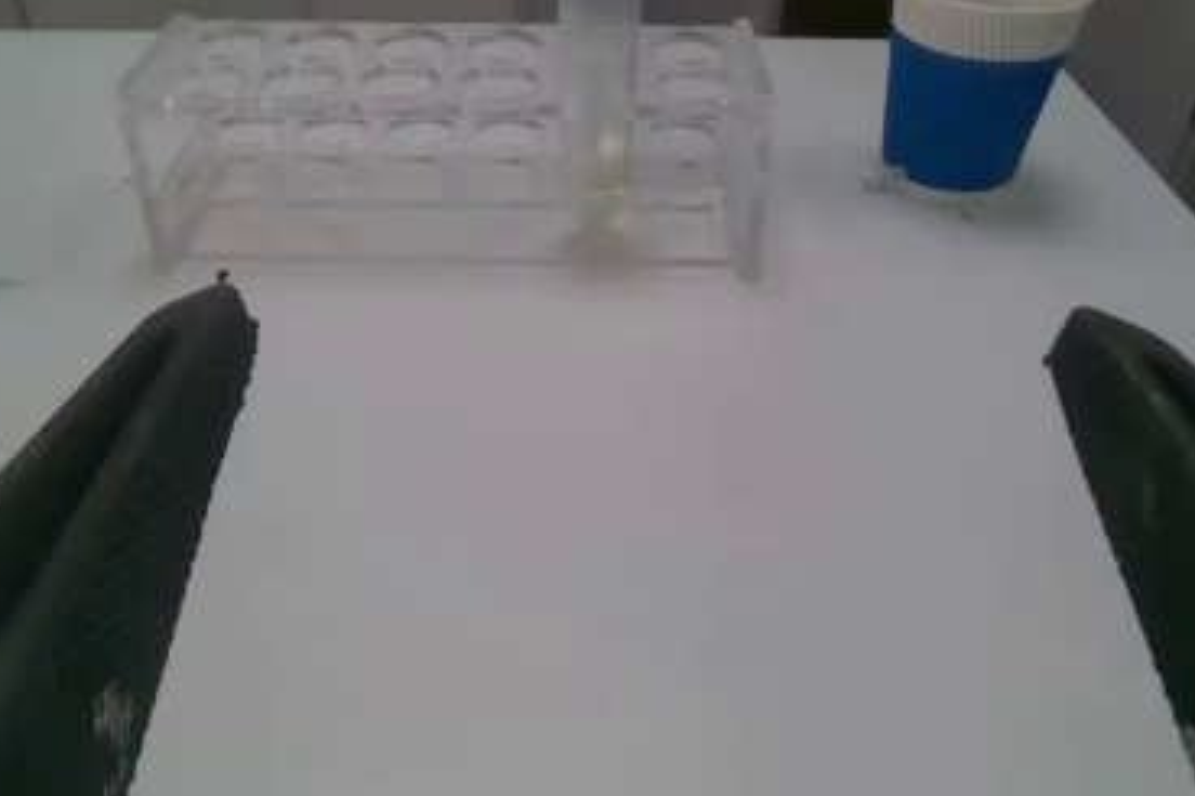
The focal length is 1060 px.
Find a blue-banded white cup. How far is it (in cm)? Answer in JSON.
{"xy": [979, 47], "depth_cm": 40.7}
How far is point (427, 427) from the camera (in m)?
0.344
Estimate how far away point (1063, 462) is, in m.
0.332
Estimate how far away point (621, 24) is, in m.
0.367
